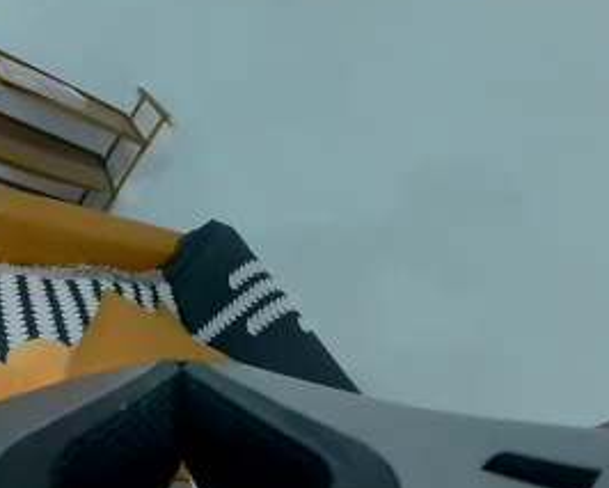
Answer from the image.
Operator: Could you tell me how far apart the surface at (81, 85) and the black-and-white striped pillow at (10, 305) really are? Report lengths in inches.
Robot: Looks like 35.3 in.
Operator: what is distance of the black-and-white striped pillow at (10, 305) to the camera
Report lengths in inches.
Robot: The camera is 21.4 in from the black-and-white striped pillow at (10, 305).
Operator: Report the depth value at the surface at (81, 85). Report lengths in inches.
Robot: 39.7 in.
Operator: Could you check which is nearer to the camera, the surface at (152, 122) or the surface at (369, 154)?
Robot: The closer one is the surface at (369, 154).
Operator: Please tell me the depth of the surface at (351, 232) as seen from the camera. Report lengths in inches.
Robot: The depth is 35.5 in.
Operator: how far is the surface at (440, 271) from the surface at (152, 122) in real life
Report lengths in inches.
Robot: The distance is about 40.9 in.
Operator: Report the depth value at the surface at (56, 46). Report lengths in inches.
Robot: Depth: 33.6 in.
